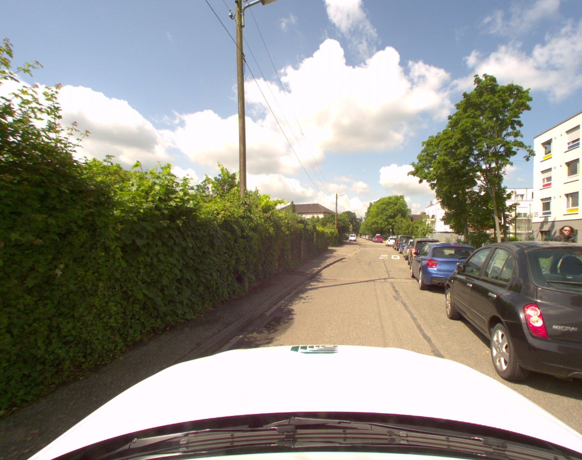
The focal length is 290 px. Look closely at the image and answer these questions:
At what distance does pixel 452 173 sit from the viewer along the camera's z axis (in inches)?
865

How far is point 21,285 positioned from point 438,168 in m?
25.5

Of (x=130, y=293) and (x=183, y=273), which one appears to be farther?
(x=183, y=273)

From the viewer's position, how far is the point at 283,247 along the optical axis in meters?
12.2

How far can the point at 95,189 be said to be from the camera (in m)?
3.15

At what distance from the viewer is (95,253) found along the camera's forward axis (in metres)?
3.35

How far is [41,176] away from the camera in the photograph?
2761 millimetres

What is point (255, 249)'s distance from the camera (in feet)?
24.0

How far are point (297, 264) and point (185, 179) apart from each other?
965cm

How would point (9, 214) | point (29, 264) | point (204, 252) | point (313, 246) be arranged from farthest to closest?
point (313, 246) → point (204, 252) → point (29, 264) → point (9, 214)

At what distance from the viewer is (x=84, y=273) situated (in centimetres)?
327

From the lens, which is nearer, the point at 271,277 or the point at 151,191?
the point at 151,191

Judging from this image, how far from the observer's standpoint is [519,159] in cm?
2351

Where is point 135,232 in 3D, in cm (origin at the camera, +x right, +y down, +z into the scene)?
(-207, 4, 402)

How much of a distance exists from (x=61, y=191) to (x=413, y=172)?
3056cm

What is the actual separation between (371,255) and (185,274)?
19.9 m

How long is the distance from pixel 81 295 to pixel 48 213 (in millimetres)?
971

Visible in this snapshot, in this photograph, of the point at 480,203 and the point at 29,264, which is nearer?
the point at 29,264

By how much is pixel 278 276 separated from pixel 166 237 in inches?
247

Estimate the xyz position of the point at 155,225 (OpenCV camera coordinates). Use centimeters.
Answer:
(-178, -6, 397)

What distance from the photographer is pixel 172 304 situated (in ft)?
15.6

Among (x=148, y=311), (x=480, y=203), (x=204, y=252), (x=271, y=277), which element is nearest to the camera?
(x=148, y=311)

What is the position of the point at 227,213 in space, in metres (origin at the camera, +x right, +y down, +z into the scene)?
(-1.32, -0.34, 6.20)
